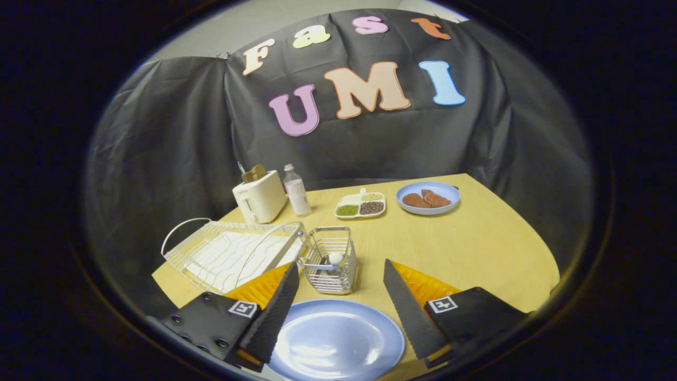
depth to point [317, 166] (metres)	0.915
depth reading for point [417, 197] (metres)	0.501
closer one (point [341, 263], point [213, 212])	point [341, 263]
